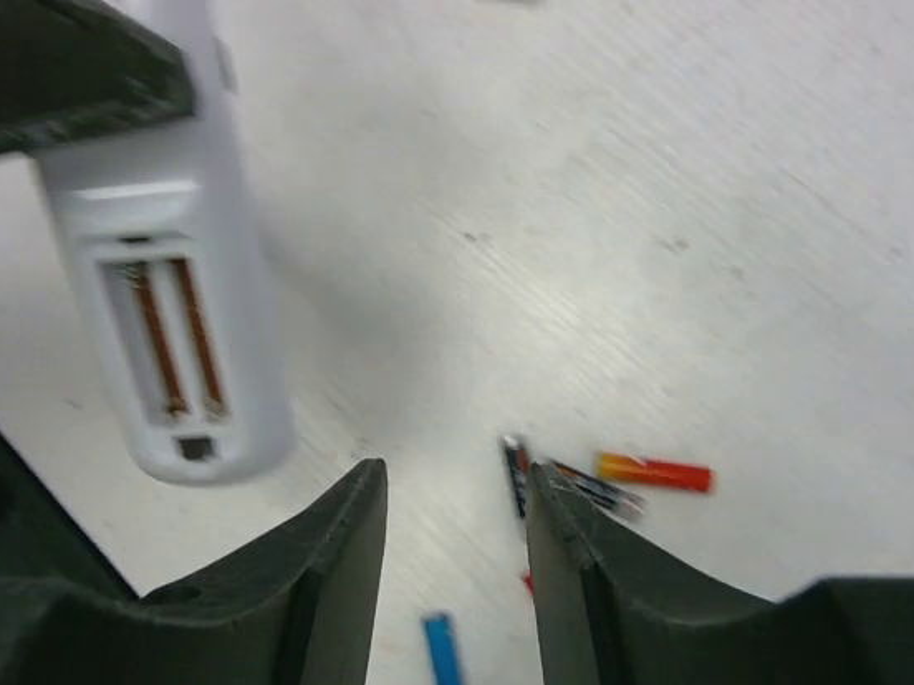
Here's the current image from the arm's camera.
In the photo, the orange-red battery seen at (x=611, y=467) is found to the right of the gripper.
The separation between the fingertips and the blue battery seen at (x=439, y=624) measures 13.4 centimeters.
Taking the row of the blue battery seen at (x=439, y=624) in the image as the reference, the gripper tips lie above it.
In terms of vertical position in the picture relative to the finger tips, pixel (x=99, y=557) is further down.
